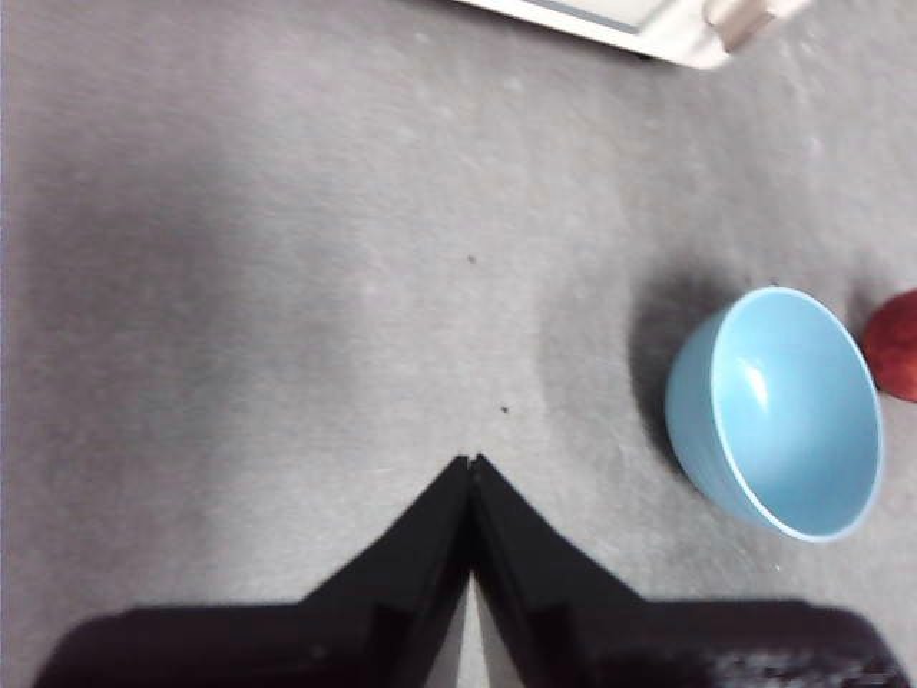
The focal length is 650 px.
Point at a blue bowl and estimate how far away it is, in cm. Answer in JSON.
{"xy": [771, 404], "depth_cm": 36.2}
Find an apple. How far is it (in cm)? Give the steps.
Pixel: (890, 337)
Edges: (889, 301), (889, 392)
Size in pixels = 392 - 301 = 91 px
True size: about 5.7 cm
Distance = focal length * true size / size in pixels = 650 * 5.7 / 91 = 40.7 cm
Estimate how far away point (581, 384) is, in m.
0.319
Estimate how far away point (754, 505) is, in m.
0.275
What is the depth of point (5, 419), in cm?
20.7
